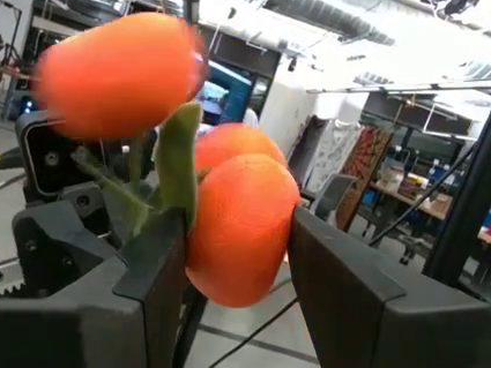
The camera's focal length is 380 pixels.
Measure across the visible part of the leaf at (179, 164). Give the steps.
True span ≈ 1.1 cm
Opposite edges: (155, 163), (194, 166)
Span in the image = √((194 - 155)² + (166 - 163)²) = 39 px
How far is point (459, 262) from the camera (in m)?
0.500
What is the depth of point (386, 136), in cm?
464.7
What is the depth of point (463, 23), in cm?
354.0
